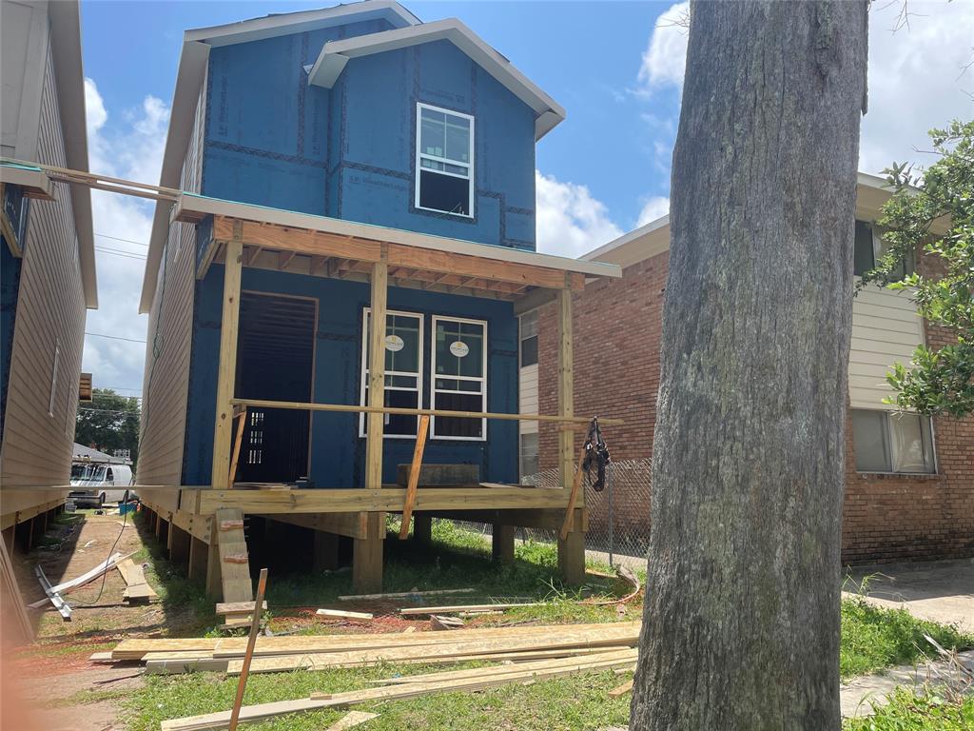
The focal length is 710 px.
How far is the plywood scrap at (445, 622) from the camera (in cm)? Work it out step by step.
Edges: (430, 622), (464, 624)
Physical size ≈ 32.6 cm
Size in pixels = √((464 − 430)² + (624 − 622)²) = 34 px
Depth = focal length × physical size / size in pixels = 710 × 32.6 / 34 = 680.8 cm
